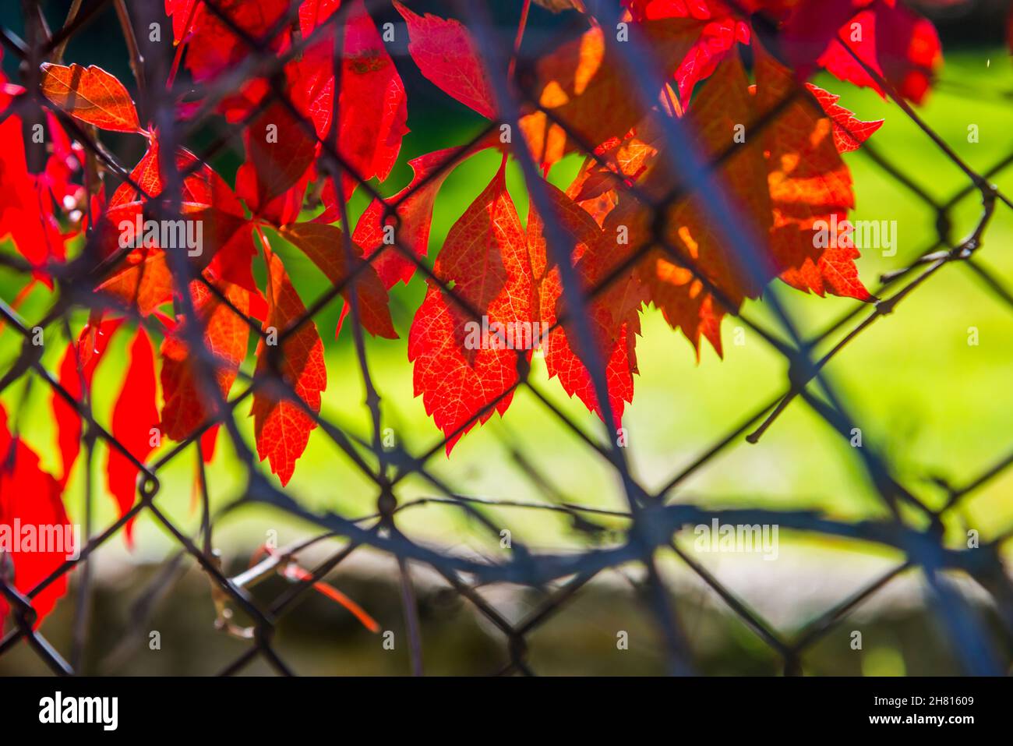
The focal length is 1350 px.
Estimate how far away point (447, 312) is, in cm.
34.6
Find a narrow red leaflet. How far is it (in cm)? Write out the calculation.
Pixel: (467, 341)
Edges: (446, 452), (503, 160)
Apparent size = √((503 − 446)² + (452 − 160)²) = 298 px
Actual size ≈ 7.6 cm
Distance from the camera = focal length × actual size / apparent size = 1350 × 7.6 / 298 = 34.4 cm
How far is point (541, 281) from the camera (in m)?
0.346
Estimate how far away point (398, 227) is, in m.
0.350
